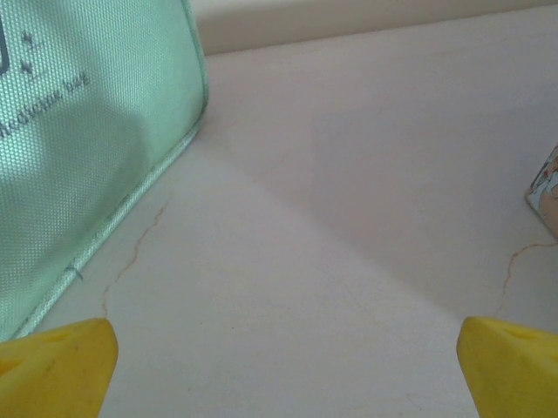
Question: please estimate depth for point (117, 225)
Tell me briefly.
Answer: Roughly 22.1 cm from the viewpoint.

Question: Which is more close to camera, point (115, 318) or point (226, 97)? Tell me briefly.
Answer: It's point (115, 318).

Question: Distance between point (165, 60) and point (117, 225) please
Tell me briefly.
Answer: Approximately 11.5 cm.

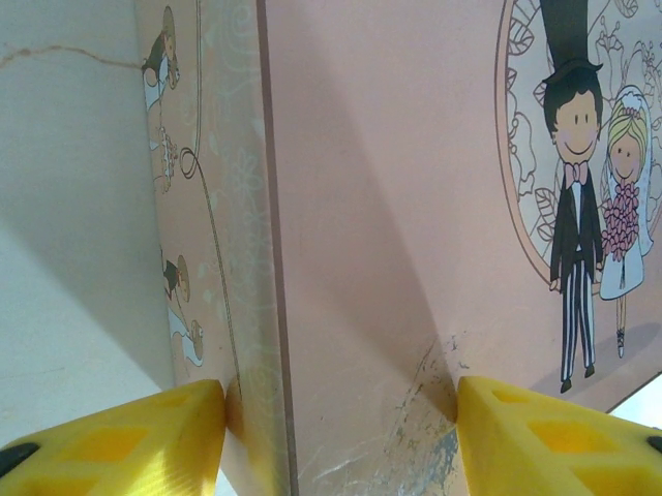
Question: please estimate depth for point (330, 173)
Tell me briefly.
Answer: Roughly 6.8 cm from the viewpoint.

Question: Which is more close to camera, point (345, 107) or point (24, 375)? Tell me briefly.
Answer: It's point (345, 107).

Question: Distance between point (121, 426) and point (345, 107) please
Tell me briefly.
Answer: Approximately 6.8 cm.

